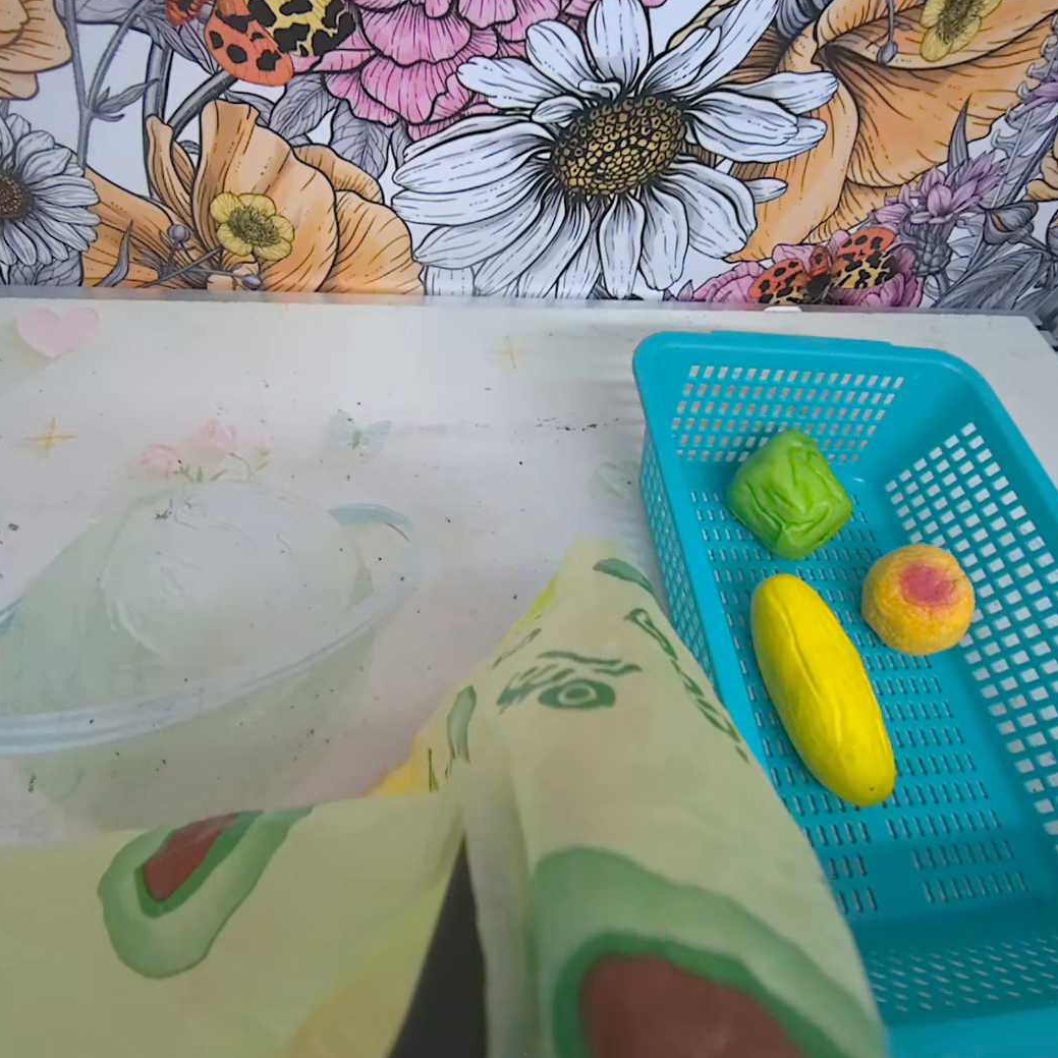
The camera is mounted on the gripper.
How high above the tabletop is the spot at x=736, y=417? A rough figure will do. roughly 54 millimeters
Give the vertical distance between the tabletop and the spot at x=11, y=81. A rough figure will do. roughly 136 millimeters
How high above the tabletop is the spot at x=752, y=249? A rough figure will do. roughly 44 millimeters
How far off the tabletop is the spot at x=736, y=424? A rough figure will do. roughly 49 millimeters
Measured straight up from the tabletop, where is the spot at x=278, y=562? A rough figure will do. roughly 0 millimeters
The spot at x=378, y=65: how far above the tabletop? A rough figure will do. roughly 167 millimeters
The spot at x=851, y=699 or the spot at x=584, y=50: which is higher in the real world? the spot at x=584, y=50
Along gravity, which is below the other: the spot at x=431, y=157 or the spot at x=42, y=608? the spot at x=42, y=608
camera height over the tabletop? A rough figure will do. roughly 398 millimeters
